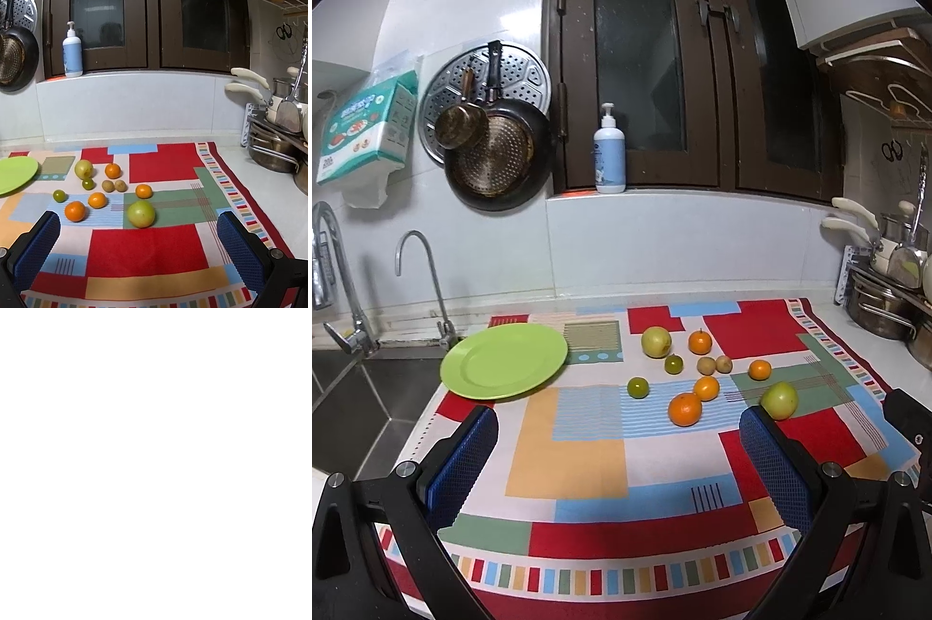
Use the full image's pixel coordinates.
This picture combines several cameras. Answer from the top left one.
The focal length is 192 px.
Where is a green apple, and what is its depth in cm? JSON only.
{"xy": [141, 214], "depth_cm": 31.7}
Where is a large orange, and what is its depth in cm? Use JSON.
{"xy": [75, 211], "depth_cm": 33.2}
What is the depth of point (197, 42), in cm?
56.4
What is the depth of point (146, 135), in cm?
62.5
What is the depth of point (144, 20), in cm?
52.5
